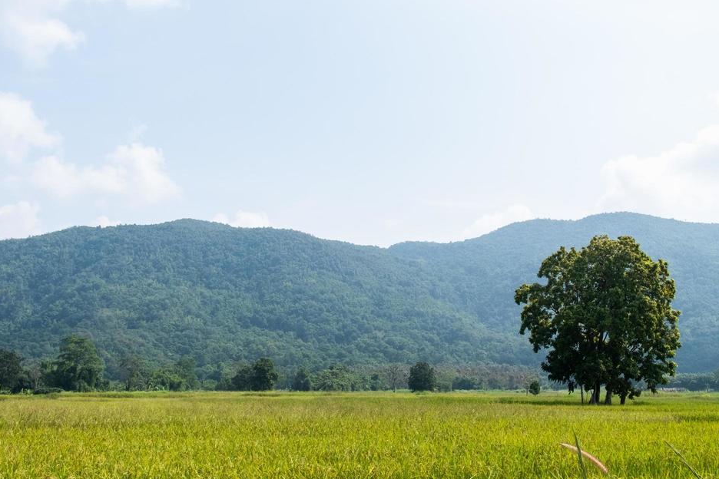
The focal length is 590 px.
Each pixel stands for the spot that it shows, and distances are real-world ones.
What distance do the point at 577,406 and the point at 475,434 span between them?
78.7 feet

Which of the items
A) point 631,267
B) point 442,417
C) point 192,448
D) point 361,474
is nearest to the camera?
point 361,474

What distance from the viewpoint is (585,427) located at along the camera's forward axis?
52.7ft

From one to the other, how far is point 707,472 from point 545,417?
1320 centimetres

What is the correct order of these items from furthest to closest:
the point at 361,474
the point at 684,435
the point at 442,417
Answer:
1. the point at 442,417
2. the point at 684,435
3. the point at 361,474

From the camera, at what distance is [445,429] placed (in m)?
15.0

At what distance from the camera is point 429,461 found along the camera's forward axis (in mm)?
8779

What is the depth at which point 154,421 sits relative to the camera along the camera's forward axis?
18831 millimetres

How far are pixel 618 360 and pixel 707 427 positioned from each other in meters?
24.5

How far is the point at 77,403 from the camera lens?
1308 inches

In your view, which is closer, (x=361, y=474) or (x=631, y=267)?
(x=361, y=474)

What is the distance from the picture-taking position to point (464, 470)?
26.4 feet

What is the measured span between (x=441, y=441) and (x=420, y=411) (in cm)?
1163

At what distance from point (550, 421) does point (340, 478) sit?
516 inches

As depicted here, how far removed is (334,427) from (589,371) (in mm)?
30740

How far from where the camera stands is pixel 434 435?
1329 centimetres

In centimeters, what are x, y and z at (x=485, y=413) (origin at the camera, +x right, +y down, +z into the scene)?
(502, 692, 2308)

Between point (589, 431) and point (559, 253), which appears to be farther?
point (559, 253)

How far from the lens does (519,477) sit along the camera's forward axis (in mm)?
7654

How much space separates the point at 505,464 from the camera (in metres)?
8.70

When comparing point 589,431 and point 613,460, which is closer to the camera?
point 613,460

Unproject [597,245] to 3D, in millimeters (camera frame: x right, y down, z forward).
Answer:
(18241, 565, 44331)

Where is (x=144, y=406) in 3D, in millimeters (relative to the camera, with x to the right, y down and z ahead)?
(-10668, 8413, 30122)
